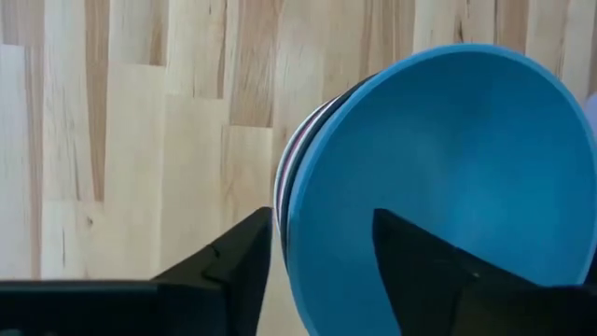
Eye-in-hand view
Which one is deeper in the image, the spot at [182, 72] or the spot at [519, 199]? The spot at [182, 72].
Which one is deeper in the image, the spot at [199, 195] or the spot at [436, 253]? The spot at [199, 195].
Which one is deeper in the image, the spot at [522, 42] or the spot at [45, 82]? The spot at [522, 42].
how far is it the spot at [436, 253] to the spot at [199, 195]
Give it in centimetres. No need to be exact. 22 cm.
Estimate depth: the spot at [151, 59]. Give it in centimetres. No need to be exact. 24 cm.
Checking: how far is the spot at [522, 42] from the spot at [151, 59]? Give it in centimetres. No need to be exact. 37 cm.
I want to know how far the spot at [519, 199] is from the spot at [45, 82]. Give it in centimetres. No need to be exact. 35 cm.
